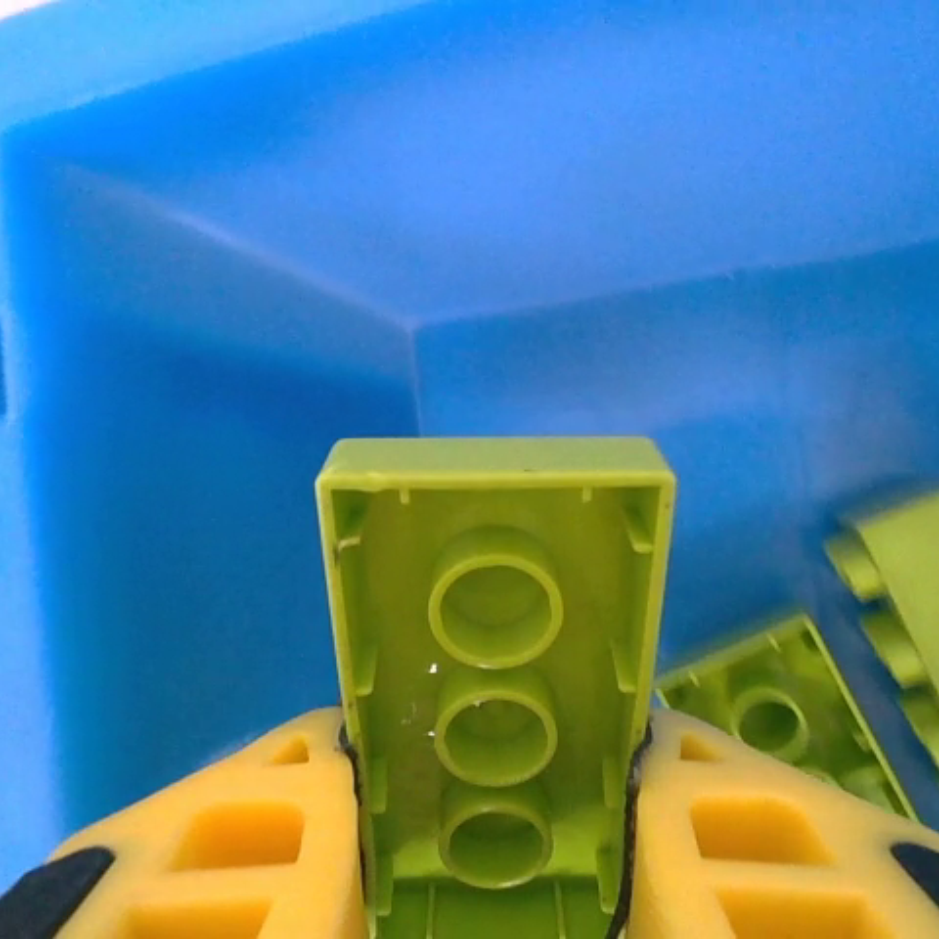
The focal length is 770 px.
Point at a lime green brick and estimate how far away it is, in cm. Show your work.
Position in the image: (495, 566)
Edges: (343, 688), (648, 688)
Span in pixels = 648 − 343 = 305 px
Real span ≈ 3.0 cm
Depth = focal length × real span / span in pixels = 770 × 3.0 / 305 = 7.6 cm
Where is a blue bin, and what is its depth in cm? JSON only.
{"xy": [799, 243], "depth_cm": 14.7}
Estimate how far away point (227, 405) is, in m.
0.112
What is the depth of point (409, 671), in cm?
8.1
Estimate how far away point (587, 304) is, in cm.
16.7
